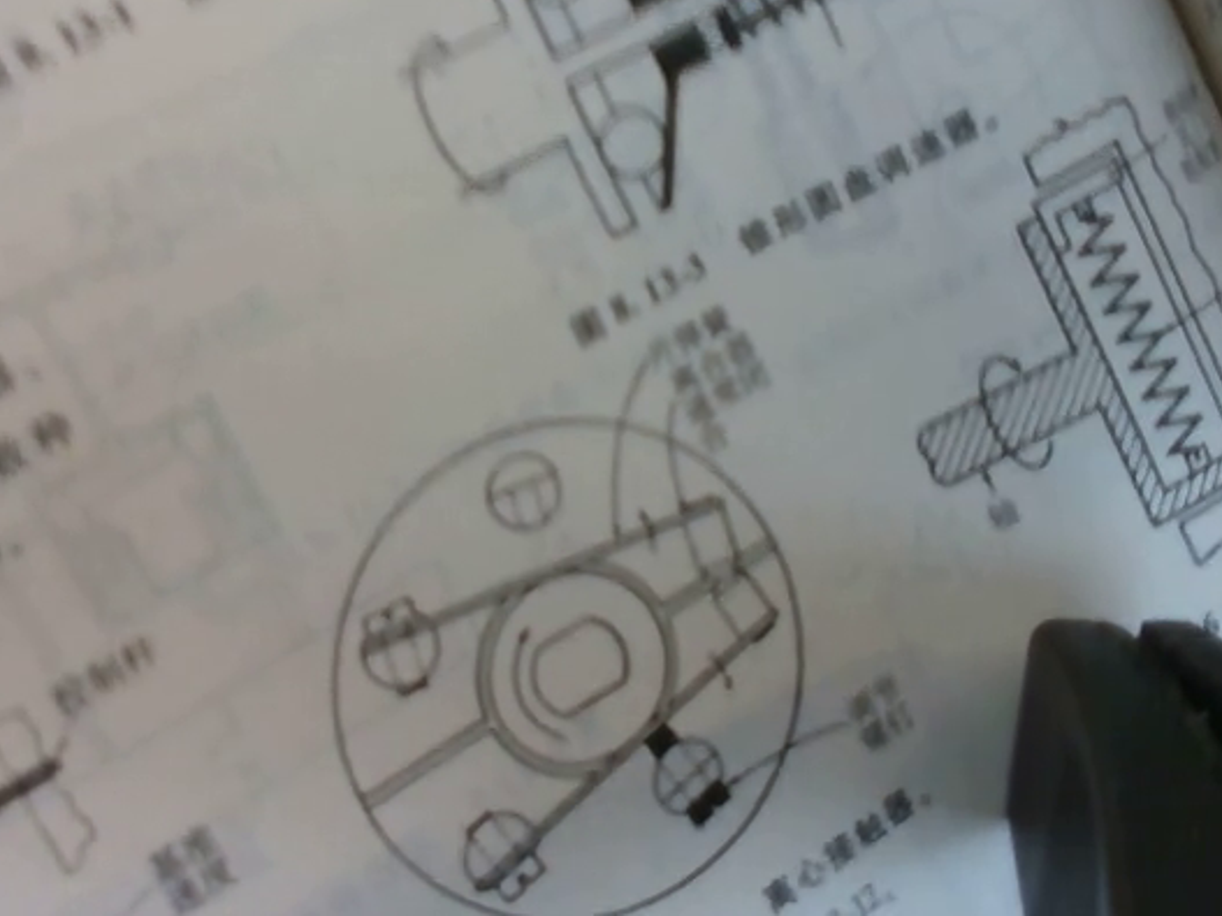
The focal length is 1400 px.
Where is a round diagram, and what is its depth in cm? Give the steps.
Position in the image: (566, 678)
Endpoints: (335, 667), (801, 667)
Span in pixels = 801 - 335 = 466 px
Real span ~ 4.0 cm
Depth = focal length * real span / span in pixels = 1400 * 4.0 / 466 = 12.0 cm
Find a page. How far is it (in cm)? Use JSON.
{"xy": [520, 323], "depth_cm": 11.6}
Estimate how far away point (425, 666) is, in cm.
11.3
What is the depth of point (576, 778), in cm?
11.6
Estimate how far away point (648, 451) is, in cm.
11.9
